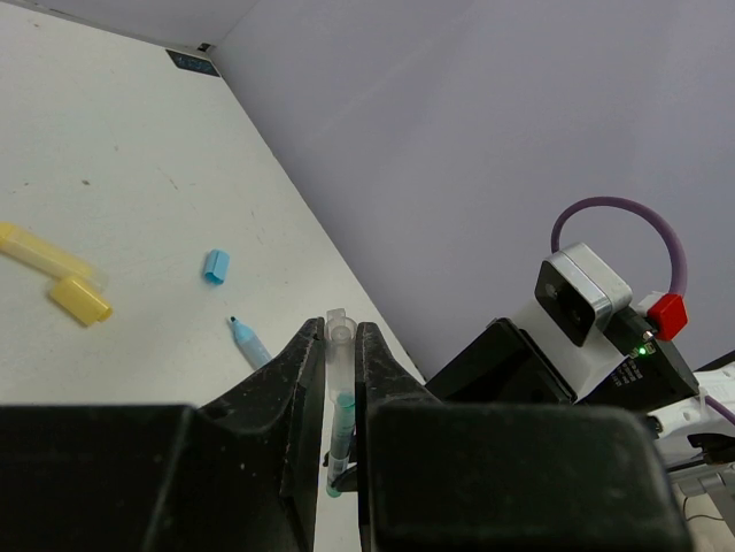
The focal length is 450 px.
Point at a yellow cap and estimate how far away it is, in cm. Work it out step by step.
Position in the image: (72, 292)
Edges: (59, 282), (104, 319)
Span in pixels = √((104 − 59)² + (319 − 282)²) = 58 px
Real span ≈ 4.3 cm
Depth = focal length × real span / span in pixels = 450 × 4.3 / 58 = 33.4 cm
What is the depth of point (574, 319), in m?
0.24
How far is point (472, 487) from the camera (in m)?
0.03
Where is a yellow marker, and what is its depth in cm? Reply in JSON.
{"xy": [18, 244], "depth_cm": 33.9}
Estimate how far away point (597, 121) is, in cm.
66.1
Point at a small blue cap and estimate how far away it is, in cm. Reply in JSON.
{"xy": [218, 259], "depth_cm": 50.7}
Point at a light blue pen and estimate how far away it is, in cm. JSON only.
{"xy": [250, 347], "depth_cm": 48.6}
